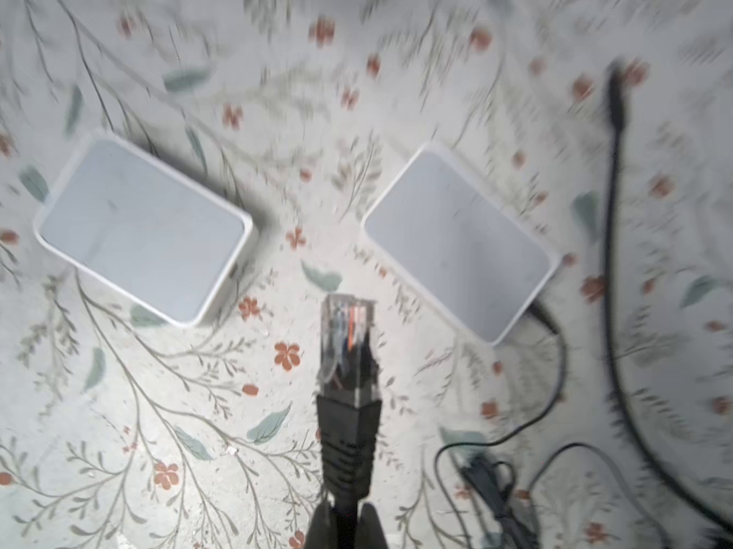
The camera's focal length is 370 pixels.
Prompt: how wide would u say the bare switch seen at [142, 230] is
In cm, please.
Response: 7.1 cm.

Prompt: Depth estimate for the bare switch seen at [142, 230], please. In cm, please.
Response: 20.3 cm.

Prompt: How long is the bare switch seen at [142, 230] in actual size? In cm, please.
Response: 10.7 cm.

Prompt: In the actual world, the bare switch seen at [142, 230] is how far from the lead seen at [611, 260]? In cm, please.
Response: 27.9 cm.

